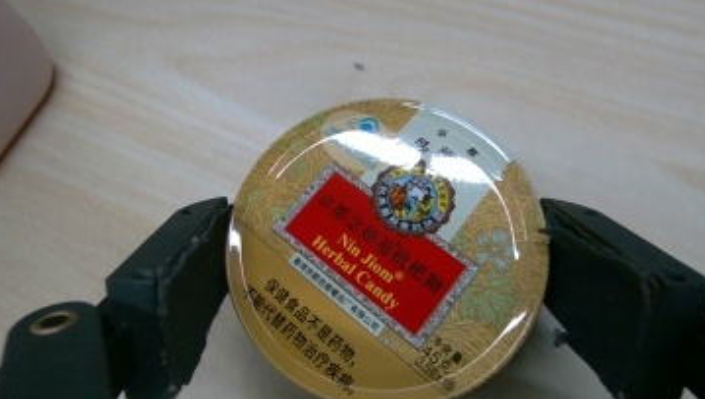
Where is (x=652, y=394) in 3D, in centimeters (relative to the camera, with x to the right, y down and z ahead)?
(4.5, 2.9, 6.4)

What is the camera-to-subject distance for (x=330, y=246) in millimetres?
79

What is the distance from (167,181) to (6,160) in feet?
0.188

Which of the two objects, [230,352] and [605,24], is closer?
[230,352]

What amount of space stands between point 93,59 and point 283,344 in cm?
13.3

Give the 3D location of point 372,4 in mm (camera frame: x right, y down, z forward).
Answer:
(7, -69, 150)

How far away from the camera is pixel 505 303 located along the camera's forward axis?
7.5cm

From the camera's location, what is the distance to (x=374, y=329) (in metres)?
0.074

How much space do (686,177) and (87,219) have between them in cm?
17.1

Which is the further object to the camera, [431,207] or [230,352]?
[230,352]

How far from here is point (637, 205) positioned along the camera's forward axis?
116 mm

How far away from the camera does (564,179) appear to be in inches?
4.73

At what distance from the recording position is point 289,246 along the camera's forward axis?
8.0 cm

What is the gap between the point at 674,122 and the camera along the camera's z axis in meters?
0.125

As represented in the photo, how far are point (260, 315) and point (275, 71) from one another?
91mm

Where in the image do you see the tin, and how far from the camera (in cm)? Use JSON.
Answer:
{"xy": [379, 227], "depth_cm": 7.9}

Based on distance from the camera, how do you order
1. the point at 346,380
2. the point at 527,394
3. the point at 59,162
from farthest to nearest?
the point at 59,162 → the point at 527,394 → the point at 346,380

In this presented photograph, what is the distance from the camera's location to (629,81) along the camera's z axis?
0.131 metres
